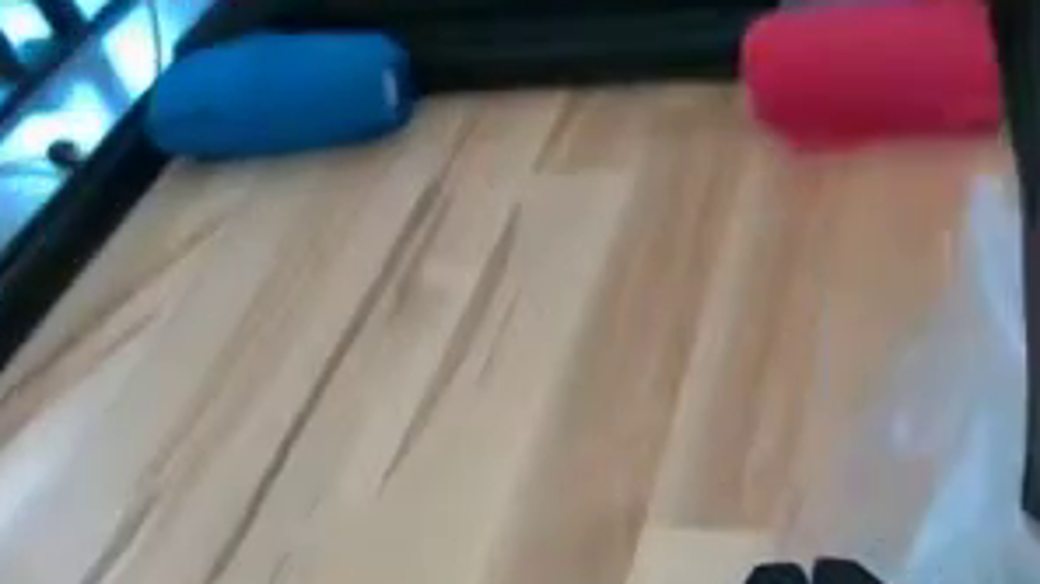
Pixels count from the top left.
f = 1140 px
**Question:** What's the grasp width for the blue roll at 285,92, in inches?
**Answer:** The physical width of the blue roll at 285,92 comes out to 1.9 inches.

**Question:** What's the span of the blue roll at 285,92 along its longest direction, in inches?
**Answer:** Lengthwise, the blue roll at 285,92 comes in at around 4.6 inches.

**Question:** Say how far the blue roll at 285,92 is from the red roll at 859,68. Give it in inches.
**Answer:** The blue roll at 285,92 and the red roll at 859,68 are 9.7 inches apart.

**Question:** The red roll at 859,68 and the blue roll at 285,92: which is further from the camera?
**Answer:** Of the red roll at 859,68 and the blue roll at 285,92, the more distant from the viewpoint is the blue roll.

